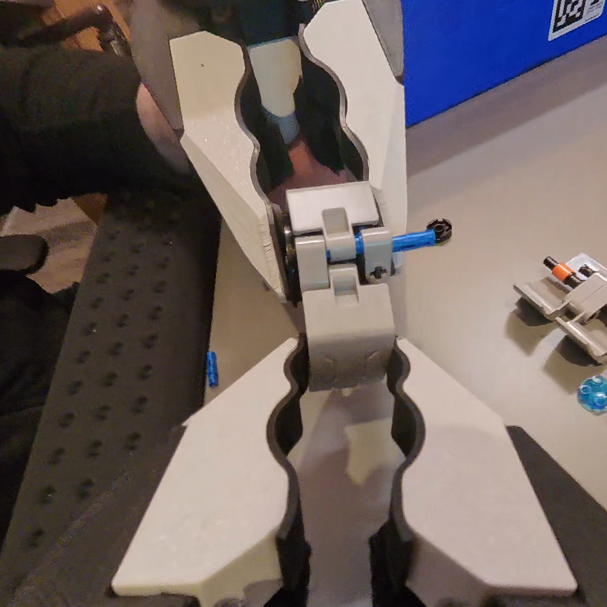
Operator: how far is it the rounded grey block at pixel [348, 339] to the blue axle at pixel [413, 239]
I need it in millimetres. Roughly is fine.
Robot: approximately 35 mm
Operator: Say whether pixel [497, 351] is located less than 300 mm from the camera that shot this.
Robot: yes
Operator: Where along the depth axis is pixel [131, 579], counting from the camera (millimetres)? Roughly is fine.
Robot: approximately 59 mm
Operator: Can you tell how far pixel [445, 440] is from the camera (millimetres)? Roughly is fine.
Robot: approximately 83 mm
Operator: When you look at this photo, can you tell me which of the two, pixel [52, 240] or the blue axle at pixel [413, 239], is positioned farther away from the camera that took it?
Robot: pixel [52, 240]
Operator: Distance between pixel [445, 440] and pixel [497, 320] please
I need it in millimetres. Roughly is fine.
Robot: approximately 159 mm
